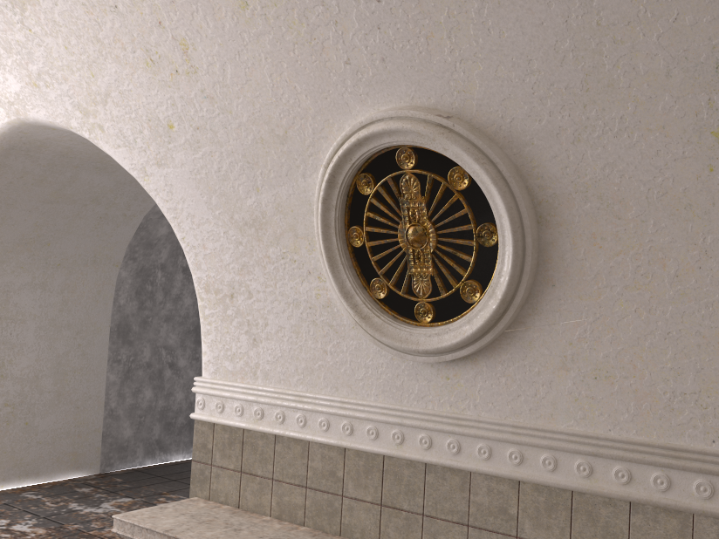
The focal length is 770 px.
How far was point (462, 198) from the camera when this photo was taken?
355 centimetres

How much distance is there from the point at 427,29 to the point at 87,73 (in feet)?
7.60

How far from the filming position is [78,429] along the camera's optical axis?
7.21 metres

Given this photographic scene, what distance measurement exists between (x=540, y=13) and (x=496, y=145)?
594 mm

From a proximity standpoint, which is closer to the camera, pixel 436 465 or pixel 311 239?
pixel 436 465

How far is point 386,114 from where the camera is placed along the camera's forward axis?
3552 millimetres

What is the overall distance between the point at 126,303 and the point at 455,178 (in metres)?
4.94

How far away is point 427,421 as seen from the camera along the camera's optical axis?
12.5 feet

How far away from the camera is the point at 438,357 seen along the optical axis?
12.2 ft

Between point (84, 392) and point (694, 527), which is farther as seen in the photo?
point (84, 392)

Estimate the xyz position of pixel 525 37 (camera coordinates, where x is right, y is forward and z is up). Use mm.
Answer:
(666, 3094, 931)

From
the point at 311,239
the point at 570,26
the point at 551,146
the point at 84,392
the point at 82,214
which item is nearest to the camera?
the point at 570,26

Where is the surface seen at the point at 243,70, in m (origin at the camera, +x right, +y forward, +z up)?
(-0.60, 3.97, 1.02)

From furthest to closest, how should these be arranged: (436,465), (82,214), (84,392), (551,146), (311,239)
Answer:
(84,392)
(82,214)
(311,239)
(436,465)
(551,146)

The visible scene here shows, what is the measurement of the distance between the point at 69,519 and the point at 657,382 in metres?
4.57

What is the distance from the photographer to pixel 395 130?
139 inches

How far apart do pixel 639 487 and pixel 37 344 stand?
5.43 m

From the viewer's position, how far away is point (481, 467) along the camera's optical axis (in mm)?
3614

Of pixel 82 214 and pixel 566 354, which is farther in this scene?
pixel 82 214

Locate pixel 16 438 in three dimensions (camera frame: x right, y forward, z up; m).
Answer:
(-2.97, 6.72, -1.46)

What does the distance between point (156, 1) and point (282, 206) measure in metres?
1.23

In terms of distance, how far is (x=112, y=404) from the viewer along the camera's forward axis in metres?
7.50

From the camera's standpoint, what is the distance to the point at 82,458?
7248mm
